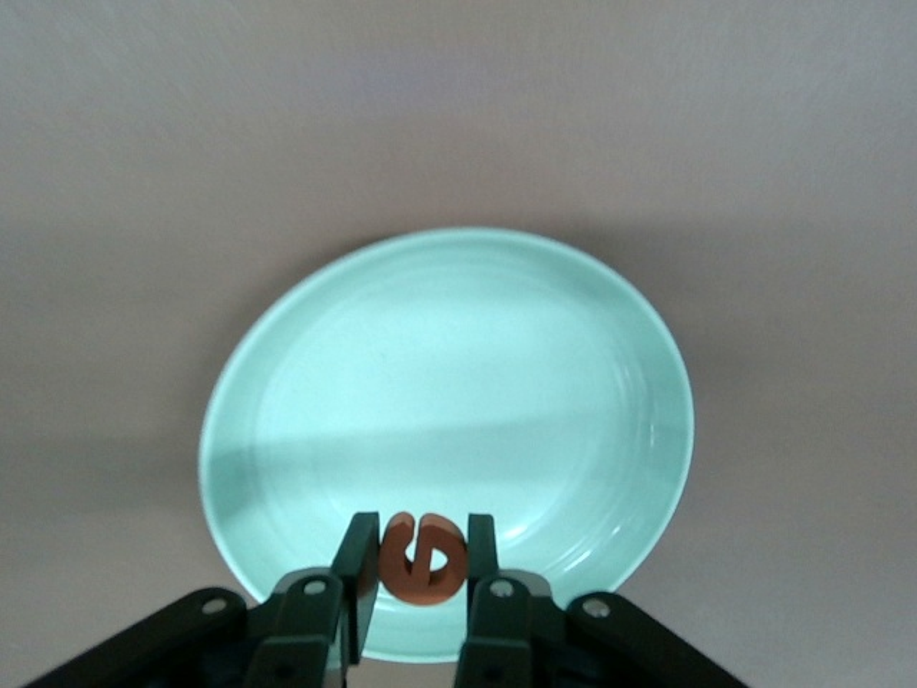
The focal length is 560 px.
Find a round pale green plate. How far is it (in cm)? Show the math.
Location: (453, 373)
Opposite edges: (209, 411), (693, 418)
Apparent size = sqrt((693 - 209)**2 + (418 - 411)**2) = 484 px
True size ~ 18.9 cm
Distance = focal length * true size / apparent size = 560 * 18.9 / 484 = 21.9 cm
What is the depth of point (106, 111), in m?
0.183
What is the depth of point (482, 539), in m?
0.141
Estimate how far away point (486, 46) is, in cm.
19.3
